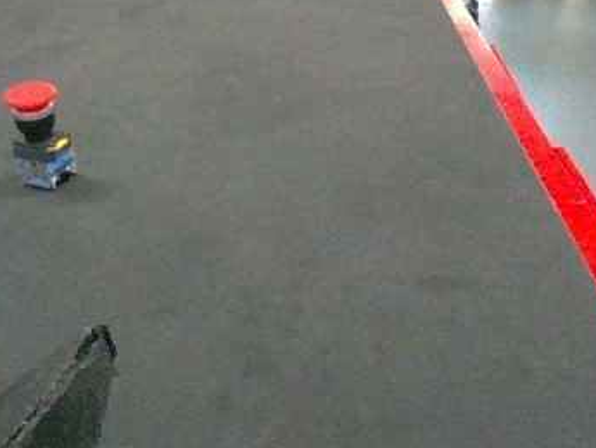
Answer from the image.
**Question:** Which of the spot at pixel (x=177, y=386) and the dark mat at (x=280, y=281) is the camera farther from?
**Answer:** dark mat at (x=280, y=281)

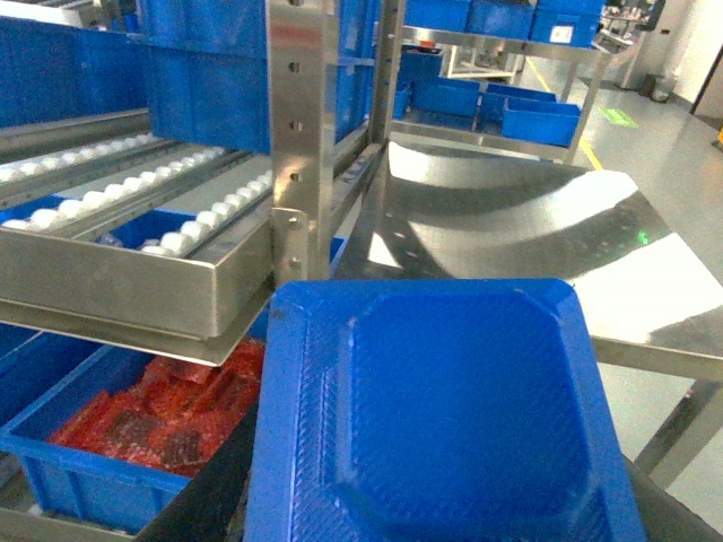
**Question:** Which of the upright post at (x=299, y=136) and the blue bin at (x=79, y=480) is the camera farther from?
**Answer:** blue bin

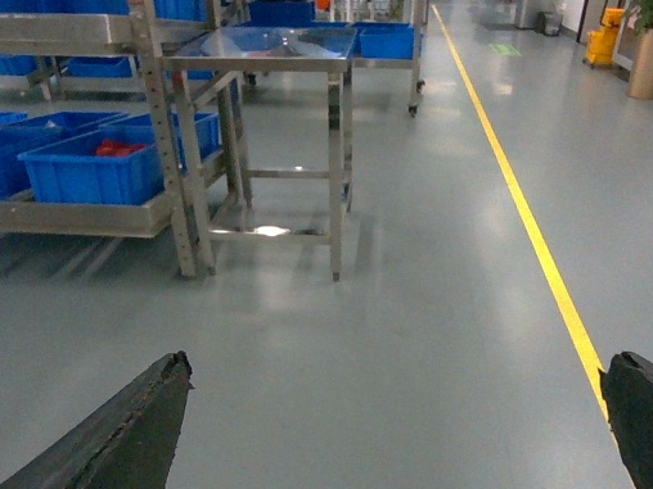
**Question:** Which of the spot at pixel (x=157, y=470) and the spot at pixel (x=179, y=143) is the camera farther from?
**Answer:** spot at pixel (x=179, y=143)

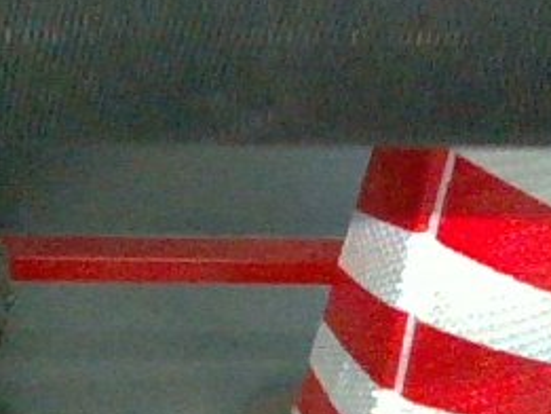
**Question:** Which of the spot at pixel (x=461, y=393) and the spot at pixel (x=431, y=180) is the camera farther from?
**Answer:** spot at pixel (x=461, y=393)

